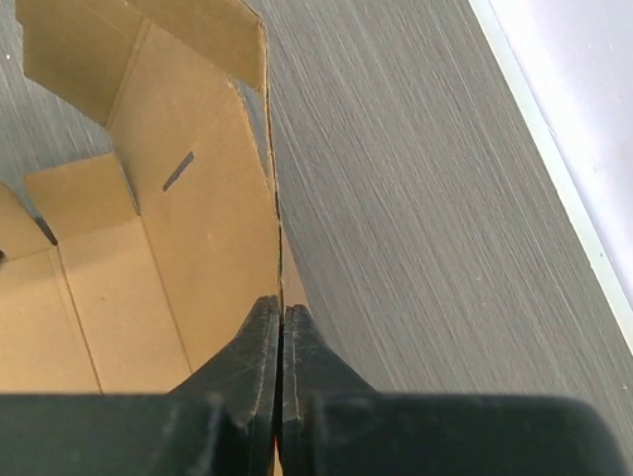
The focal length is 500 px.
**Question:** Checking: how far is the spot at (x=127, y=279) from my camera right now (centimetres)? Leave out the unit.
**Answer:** 33.8

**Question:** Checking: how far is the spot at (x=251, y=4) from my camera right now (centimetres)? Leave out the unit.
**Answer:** 40.3

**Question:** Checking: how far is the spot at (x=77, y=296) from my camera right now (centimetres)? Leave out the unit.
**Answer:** 32.8

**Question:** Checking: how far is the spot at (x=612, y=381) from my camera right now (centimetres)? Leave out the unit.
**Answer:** 42.0

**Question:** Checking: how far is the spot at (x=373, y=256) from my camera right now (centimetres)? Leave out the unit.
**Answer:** 38.8

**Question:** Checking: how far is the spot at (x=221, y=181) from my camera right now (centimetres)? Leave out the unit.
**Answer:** 21.4

